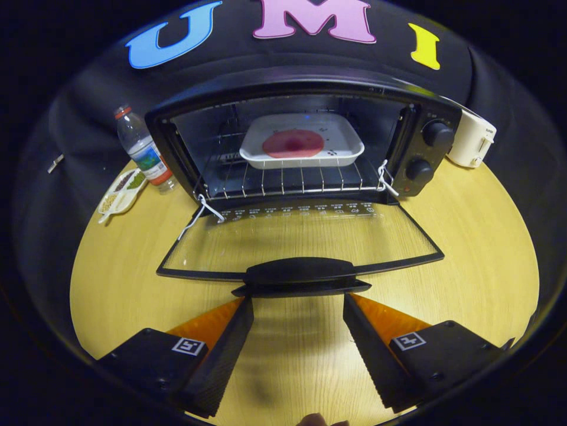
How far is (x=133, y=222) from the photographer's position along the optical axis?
29.6 centimetres

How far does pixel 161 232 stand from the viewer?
27.4cm

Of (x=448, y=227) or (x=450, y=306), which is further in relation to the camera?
(x=448, y=227)

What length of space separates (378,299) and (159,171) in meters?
0.40

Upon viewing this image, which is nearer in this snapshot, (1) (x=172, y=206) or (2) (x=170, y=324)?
(2) (x=170, y=324)

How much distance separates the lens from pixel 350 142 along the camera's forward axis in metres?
0.23

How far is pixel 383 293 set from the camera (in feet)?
0.61

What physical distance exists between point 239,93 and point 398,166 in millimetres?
197

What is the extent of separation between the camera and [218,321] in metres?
0.10

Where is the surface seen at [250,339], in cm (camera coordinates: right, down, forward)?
(-4.0, 15.9, 16.8)

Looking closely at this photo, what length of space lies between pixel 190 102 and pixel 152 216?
0.842ft

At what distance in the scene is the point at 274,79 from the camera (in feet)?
0.40

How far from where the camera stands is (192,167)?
0.22 m

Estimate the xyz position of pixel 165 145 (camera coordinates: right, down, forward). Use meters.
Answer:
(-0.131, -0.086, 0.173)

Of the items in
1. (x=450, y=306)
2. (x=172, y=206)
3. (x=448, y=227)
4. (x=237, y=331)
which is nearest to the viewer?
(x=237, y=331)

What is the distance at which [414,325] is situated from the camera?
7.4 centimetres

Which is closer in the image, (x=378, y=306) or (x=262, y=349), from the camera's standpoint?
(x=378, y=306)

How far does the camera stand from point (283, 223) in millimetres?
261

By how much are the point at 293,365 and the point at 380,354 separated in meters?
0.14

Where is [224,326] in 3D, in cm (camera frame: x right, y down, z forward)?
(-3.8, 7.9, 9.5)

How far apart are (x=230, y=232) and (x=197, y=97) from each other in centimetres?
19.7

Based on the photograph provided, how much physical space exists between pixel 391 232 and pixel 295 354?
215 millimetres

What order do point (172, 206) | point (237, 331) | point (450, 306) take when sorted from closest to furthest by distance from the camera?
point (237, 331) < point (450, 306) < point (172, 206)
